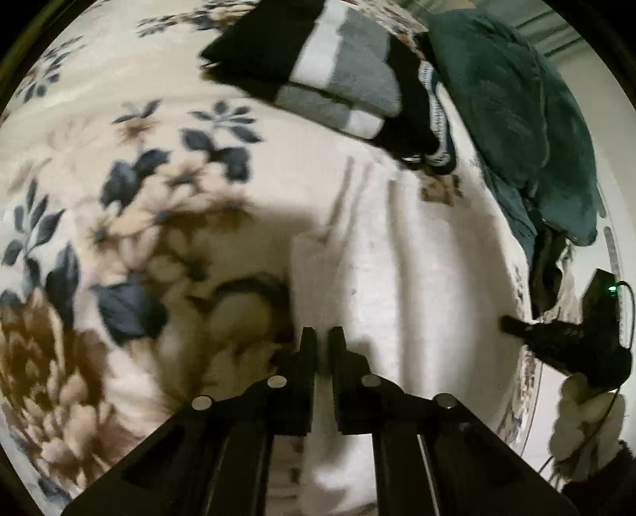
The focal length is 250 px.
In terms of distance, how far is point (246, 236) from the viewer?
0.153m

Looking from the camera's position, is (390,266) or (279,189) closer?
(279,189)

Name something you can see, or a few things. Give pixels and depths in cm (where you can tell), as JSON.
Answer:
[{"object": "white knit garment", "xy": [402, 286], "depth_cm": 20.3}, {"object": "dark green blanket", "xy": [517, 119]}, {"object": "flowered blanket", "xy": [119, 199], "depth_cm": 11.2}]

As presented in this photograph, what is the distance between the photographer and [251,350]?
0.468 ft

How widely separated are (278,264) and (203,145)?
10.5 centimetres

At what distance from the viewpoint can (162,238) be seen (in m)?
0.125

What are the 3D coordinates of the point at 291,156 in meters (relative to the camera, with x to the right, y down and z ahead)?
(-0.022, -0.093, 0.181)

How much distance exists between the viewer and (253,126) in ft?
0.551

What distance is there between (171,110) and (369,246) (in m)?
0.200

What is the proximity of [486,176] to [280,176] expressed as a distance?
0.439 m

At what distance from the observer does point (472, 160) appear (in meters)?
0.358

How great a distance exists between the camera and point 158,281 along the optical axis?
0.396 feet

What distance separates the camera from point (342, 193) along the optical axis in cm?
20.0

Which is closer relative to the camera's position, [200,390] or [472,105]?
[200,390]

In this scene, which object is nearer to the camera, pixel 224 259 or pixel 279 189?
pixel 224 259

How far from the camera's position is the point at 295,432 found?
2.62 inches

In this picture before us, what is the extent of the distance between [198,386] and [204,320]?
0.041 metres

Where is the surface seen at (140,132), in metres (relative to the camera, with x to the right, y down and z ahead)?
(-0.130, -0.101, 0.120)
